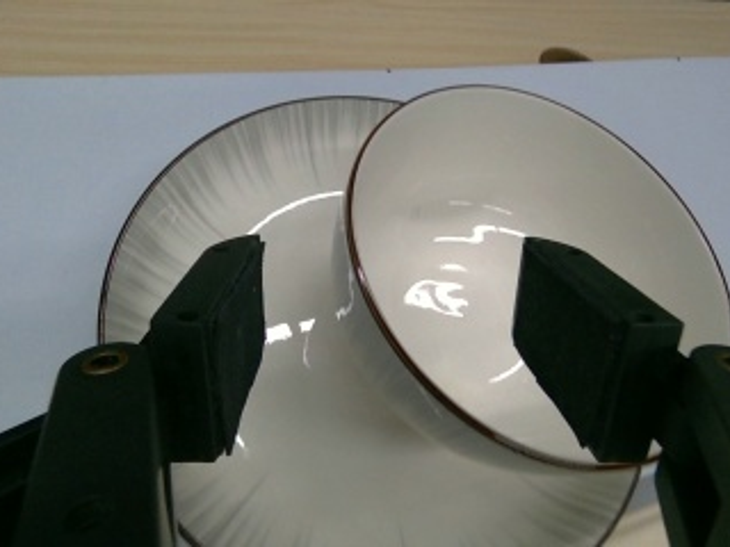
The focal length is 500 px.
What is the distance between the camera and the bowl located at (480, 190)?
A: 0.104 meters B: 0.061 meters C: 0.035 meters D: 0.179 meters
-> D
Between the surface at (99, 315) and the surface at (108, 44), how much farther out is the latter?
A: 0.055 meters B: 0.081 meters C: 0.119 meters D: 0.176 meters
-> C
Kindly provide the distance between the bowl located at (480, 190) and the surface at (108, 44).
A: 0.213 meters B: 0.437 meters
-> A
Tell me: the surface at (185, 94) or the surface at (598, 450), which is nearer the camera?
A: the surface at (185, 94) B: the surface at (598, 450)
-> B
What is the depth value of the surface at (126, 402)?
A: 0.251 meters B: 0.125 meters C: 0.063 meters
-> C
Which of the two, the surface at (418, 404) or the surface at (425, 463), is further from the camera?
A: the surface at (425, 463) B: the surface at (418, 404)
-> A
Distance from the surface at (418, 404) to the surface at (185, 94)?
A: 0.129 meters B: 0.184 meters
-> B
